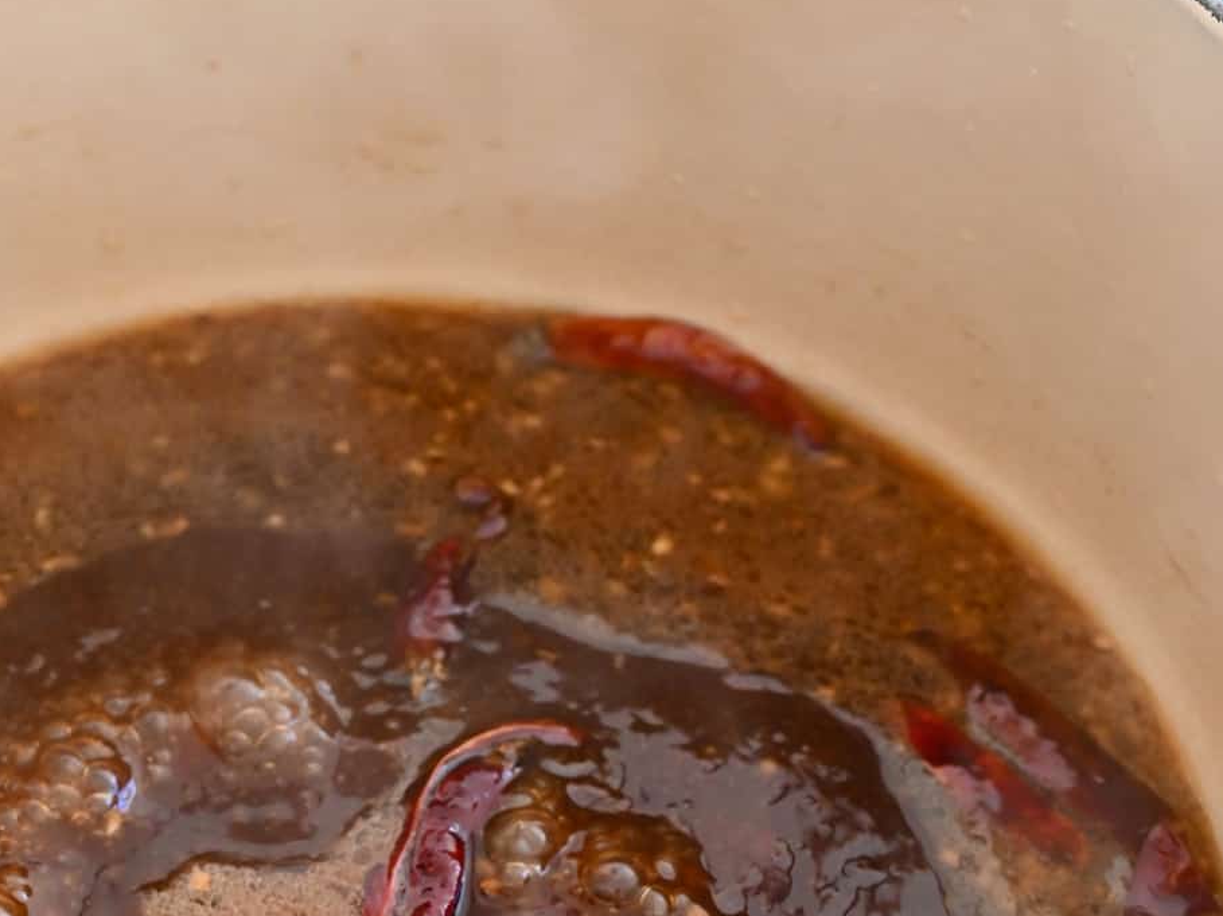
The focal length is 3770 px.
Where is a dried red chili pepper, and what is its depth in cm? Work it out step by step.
Position in the image: (688, 365)
Edge pixels: (552, 319), (829, 423)
Size in the image = √((829 - 552)² + (423 - 319)²) = 296 px
Actual size ≈ 5.0 cm
Depth = focal length · actual size / size in the image = 3770 · 5.0 / 296 = 63.7 cm
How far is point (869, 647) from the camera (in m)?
0.60
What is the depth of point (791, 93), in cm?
61.6
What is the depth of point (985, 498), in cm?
62.3
